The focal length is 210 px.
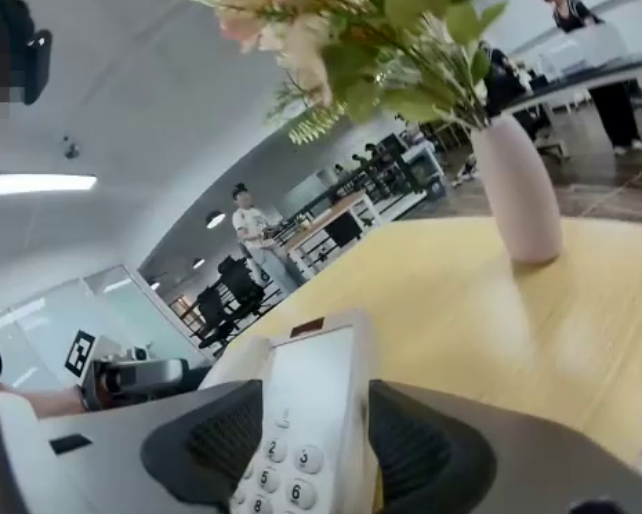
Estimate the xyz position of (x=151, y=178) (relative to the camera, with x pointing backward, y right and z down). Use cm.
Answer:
(-278.3, -276.1, -136.3)

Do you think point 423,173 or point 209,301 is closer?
point 209,301

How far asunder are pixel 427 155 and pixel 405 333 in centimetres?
477.0

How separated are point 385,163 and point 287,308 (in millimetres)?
4599

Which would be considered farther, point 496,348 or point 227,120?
point 227,120

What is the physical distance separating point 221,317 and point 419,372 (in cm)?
317.3

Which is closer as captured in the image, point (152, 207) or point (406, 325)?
point (406, 325)

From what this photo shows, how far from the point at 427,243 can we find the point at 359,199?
1794mm

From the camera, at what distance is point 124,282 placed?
8.751 ft

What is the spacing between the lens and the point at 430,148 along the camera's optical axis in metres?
3.681

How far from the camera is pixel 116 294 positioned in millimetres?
2393

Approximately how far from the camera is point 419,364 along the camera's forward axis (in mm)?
157

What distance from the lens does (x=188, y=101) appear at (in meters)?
2.620

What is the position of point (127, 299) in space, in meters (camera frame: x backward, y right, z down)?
(-2.547, -3.104, 0.601)

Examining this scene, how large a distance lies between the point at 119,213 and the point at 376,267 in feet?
14.629

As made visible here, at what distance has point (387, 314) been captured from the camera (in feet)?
0.826

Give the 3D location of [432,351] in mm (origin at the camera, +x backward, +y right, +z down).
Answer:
(-159, 99, 80)

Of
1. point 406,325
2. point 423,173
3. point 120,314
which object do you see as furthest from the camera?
point 423,173

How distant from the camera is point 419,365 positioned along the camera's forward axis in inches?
6.15

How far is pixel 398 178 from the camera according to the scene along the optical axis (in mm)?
4576

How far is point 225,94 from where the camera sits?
106.25 inches

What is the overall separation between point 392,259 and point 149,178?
4023 mm

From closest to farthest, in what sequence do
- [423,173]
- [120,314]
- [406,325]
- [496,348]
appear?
1. [496,348]
2. [406,325]
3. [120,314]
4. [423,173]
